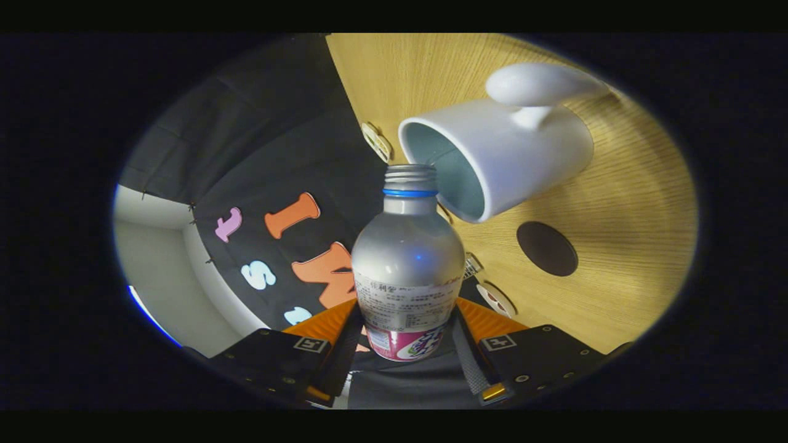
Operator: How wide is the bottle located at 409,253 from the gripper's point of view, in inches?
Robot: 2.4 in
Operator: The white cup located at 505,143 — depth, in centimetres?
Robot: 8.3 cm
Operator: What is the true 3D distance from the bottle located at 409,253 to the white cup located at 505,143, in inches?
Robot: 3.1 in
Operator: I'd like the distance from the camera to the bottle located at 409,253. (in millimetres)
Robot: 93 mm
